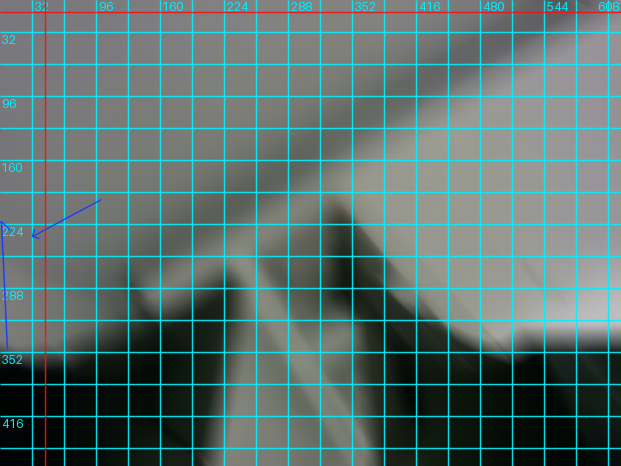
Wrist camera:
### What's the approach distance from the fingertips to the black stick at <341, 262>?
7.8 cm.

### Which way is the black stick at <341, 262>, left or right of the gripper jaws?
Right.

